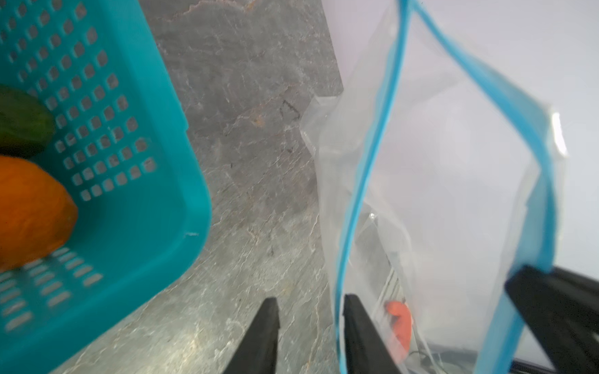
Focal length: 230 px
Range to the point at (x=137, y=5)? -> approx. 4.5 in
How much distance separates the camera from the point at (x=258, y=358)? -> approx. 2.6 in
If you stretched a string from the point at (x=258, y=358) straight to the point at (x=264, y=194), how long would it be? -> approx. 9.5 in
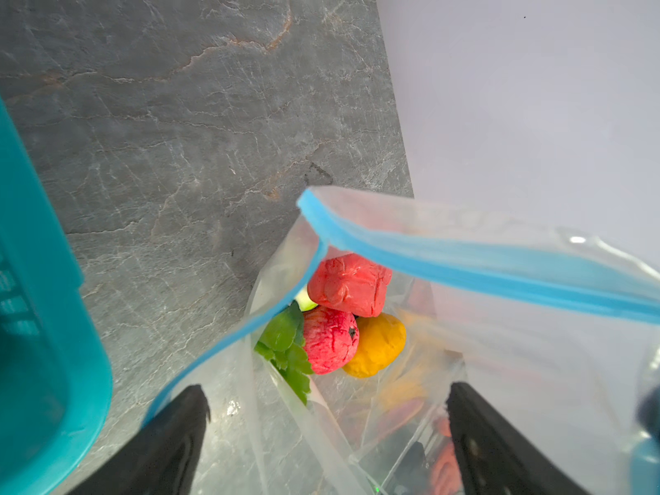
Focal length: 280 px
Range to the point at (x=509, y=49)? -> approx. 16.8 in
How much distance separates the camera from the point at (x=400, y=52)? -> approx. 20.0 in
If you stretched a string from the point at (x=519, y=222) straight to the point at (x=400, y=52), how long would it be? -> approx. 13.8 in
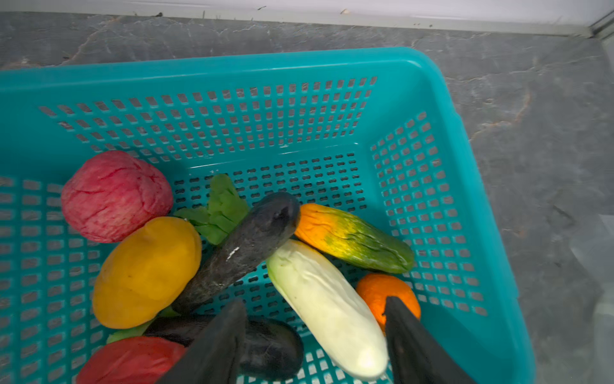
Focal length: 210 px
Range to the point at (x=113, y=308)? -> approx. 6.1 in
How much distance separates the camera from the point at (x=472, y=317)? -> approx. 6.9 in
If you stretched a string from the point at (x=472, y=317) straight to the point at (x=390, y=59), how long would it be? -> approx. 8.3 in
